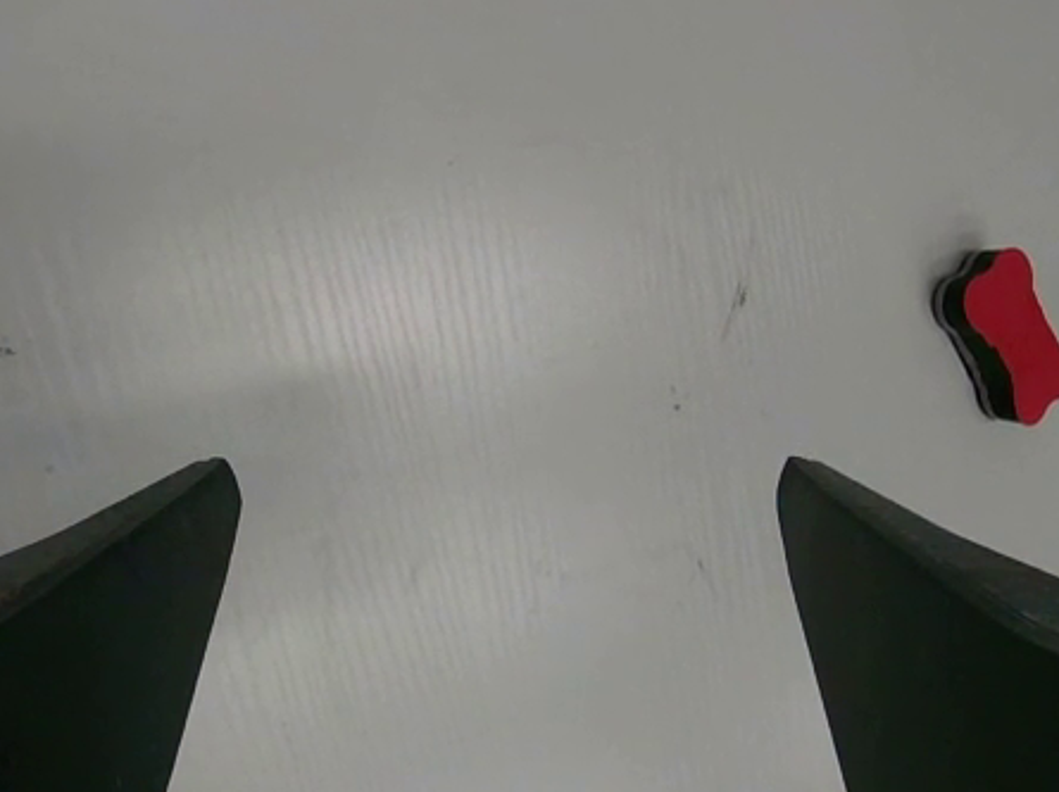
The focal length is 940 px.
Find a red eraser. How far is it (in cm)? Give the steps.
Position in the image: (988, 308)
Opposite edges: (967, 255), (1041, 415)
Apparent size = √((1041 − 967)² + (415 − 255)²) = 176 px
Physical size ≈ 7.4 cm
Depth = focal length × physical size ÷ apparent size = 940 × 7.4 ÷ 176 = 39.5 cm
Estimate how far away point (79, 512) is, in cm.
25.5
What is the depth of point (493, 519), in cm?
30.7
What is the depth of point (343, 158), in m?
0.278
